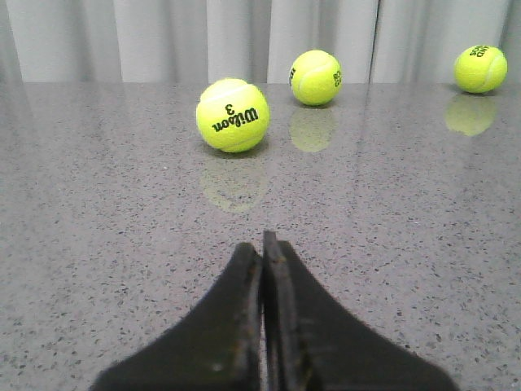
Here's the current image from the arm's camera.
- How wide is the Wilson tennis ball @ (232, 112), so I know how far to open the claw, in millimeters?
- 69 millimeters
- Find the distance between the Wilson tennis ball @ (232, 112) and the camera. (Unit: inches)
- 14 inches
